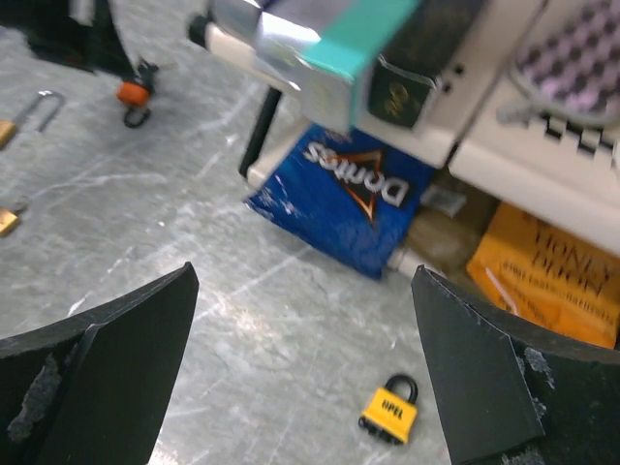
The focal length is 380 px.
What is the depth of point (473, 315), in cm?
9.4
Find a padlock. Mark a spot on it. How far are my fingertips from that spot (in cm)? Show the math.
Where the fingertips would meet: at (303, 277), depth ≈ 14.9 cm
Padlock: at (388, 417), depth ≈ 37.0 cm
Forward = object depth - fingertip depth = 37.0 - 14.9 = 22.1 cm
Right of the fingertips ≈ 7.5 cm
Down from the fingertips ≈ 16.4 cm
Distance = sqrt(forward^2 + right^2 + down^2) = sqrt(22.1^2 + 7.5^2 + 16.4^2) = 28.5 cm
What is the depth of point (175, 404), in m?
0.400
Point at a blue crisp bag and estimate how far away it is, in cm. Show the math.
Location: (345, 193)
Edges: (285, 159), (408, 226)
Size in pixels = sqrt((408 - 285)^2 + (226 - 159)^2) = 140 px
True size ≈ 16.8 cm
Depth = focal length * true size / size in pixels = 380 * 16.8 / 140 = 45.6 cm
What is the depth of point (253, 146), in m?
0.508
